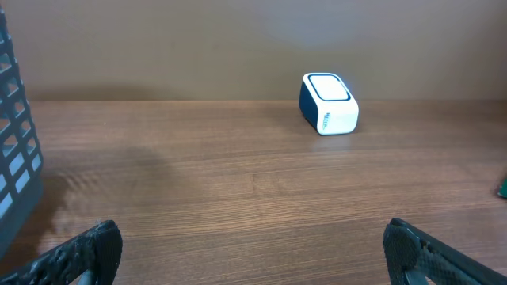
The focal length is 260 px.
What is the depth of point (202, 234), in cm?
28.7
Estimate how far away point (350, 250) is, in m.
0.28
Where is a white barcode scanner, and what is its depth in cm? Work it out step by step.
Location: (328, 104)
Endpoints: (299, 104), (356, 104)
Size in pixels = 356 - 299 = 57 px
Actual size ≈ 11.3 cm
Depth = focal length * actual size / size in pixels = 260 * 11.3 / 57 = 51.5 cm
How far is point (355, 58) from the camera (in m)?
0.61
